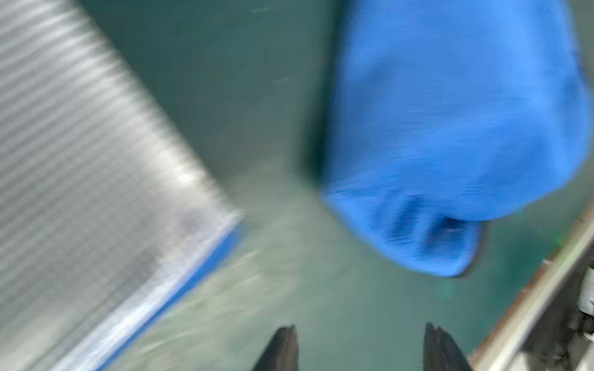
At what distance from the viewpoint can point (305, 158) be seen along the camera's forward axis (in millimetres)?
162

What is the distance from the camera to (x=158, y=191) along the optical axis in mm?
139

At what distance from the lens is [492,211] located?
0.571 ft

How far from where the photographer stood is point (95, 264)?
0.135 metres

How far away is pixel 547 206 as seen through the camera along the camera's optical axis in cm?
26.4

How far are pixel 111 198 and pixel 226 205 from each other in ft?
0.120

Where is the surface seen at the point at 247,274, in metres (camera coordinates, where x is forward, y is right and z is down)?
(0.158, -0.018, 0.032)

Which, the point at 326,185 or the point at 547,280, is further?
the point at 547,280

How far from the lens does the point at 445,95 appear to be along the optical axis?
140mm

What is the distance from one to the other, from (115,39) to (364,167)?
9.5 cm

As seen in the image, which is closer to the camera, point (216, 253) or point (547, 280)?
point (216, 253)

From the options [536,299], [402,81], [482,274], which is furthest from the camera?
[536,299]

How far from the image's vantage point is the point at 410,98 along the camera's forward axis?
0.143 m

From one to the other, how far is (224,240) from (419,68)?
99mm

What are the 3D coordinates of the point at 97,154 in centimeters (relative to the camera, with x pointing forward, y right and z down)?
(13.0, -6.0, -1.0)

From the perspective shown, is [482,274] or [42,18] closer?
[42,18]

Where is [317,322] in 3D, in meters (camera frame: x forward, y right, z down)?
(0.177, 0.011, 0.057)

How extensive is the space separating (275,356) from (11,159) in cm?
9.1

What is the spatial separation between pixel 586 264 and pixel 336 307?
0.811 feet

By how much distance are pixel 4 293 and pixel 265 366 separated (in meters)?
0.084

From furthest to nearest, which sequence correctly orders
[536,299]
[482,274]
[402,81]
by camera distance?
[536,299] → [482,274] → [402,81]

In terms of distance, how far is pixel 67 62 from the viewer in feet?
0.401

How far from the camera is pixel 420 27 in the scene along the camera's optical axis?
0.142 m
